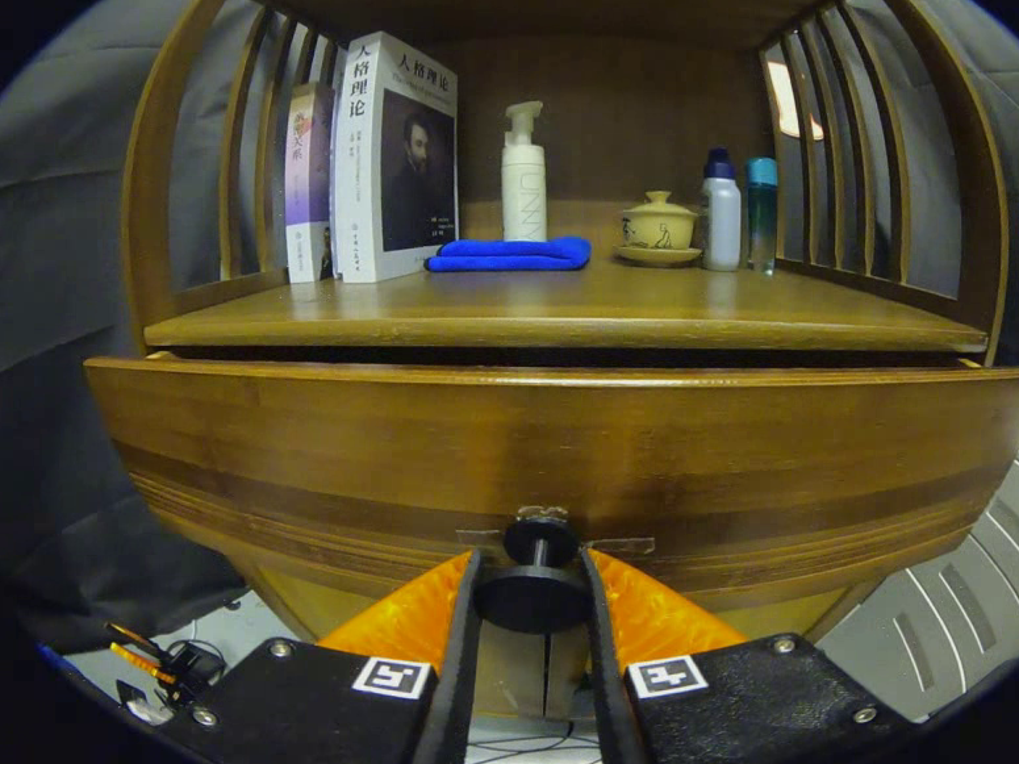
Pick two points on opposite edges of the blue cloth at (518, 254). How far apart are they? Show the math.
Real size ≈ 14.3 cm
Edge pixels: (432, 257), (590, 253)
Size in the image = √((590 - 432)² + (257 - 253)²) = 158 px
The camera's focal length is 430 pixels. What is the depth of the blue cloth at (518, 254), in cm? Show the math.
Distance from the camera = focal length × real size / size in the image = 430 × 14.3 / 158 = 38.9 cm
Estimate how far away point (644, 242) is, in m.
0.383
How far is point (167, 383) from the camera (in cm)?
13.7
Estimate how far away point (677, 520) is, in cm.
13.2
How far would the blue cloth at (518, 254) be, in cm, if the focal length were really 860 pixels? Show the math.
Distance from the camera = focal length × real size / size in the image = 860 × 14.3 / 158 = 77.8 cm
